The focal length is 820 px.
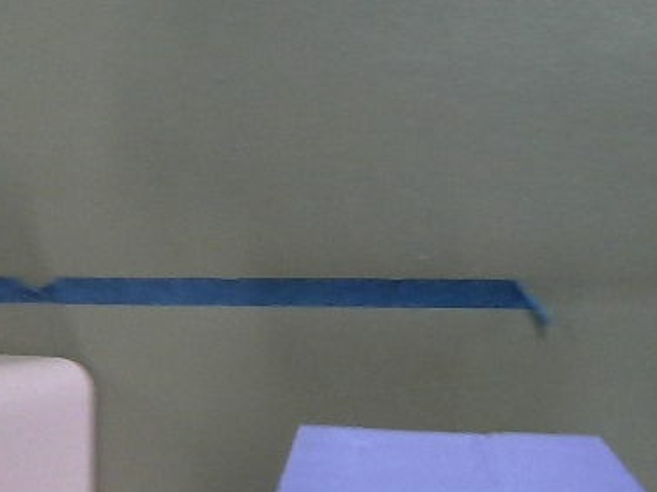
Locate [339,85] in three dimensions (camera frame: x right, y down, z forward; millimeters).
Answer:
(4, -56, 287)

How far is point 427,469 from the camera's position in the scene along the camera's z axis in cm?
15.2

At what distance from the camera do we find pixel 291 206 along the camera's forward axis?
0.290 m

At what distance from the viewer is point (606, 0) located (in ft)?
0.881

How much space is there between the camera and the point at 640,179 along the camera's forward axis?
266 millimetres

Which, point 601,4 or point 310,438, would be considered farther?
point 601,4

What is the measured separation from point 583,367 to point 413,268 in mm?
66

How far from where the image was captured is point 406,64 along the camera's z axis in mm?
282

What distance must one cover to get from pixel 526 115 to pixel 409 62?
44 mm

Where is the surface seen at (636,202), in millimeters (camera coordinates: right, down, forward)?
(102, -14, 266)

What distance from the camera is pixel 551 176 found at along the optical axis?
27.2 cm

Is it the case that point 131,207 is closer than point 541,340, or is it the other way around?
point 541,340

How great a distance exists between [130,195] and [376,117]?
3.71 inches

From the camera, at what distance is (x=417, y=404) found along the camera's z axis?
280mm

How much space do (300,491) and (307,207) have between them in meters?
0.157

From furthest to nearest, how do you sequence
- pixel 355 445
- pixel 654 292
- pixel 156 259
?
pixel 156 259 > pixel 654 292 > pixel 355 445

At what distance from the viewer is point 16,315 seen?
0.311 m

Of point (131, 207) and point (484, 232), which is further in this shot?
point (131, 207)

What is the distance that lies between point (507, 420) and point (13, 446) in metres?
0.154

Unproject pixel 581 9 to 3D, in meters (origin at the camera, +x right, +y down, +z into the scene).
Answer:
(0.085, -0.080, 0.270)

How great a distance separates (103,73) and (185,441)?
0.137 meters

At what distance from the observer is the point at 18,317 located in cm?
31.1

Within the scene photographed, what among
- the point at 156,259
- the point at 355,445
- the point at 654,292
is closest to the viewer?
the point at 355,445
